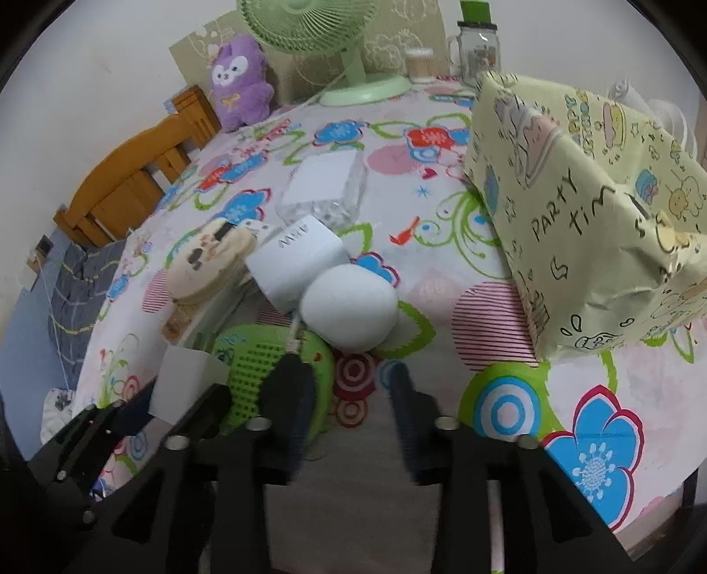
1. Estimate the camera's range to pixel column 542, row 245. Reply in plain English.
The depth of pixel column 542, row 245 is 9.5 cm.
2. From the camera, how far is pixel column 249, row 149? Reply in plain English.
The estimated depth of pixel column 249, row 149 from the camera is 36.8 cm.
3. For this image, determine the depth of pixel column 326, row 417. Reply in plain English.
Looking through the camera, pixel column 326, row 417 is about 12.9 cm away.
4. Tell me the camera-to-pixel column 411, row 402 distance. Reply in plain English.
The z-distance from the camera to pixel column 411, row 402 is 8.7 cm.
